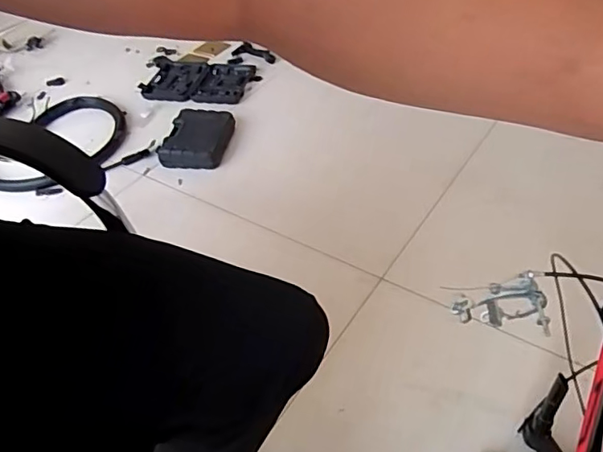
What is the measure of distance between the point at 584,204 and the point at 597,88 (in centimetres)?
135.4

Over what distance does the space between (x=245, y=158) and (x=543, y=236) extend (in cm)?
88.1

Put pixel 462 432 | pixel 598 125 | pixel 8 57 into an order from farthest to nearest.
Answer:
pixel 8 57, pixel 462 432, pixel 598 125

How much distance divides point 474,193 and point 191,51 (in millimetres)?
1253

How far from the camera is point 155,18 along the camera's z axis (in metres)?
0.254

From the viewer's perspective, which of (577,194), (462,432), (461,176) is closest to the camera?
(462,432)

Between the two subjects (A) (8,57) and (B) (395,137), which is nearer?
(B) (395,137)

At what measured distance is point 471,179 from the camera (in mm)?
1560

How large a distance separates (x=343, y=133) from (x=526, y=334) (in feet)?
2.985

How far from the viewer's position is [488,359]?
3.386 ft

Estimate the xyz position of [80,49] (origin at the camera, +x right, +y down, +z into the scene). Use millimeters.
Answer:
(-939, -751, 2207)

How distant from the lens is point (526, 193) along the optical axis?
1492 millimetres

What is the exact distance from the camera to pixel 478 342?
1062 mm

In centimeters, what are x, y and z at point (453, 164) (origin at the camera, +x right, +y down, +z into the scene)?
(45.4, -18.4, 159.2)

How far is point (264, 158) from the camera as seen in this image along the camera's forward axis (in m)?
1.632

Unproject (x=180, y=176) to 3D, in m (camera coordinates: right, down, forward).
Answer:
(-0.357, -0.146, 1.538)

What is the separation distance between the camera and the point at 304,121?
1775mm

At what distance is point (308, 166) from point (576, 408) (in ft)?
3.232

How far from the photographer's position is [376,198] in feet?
5.401

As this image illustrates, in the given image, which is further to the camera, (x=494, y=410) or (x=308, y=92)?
(x=308, y=92)

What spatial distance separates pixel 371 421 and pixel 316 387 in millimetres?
123

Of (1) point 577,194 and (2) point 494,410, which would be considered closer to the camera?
(2) point 494,410

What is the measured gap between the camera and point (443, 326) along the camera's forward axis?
3.602ft
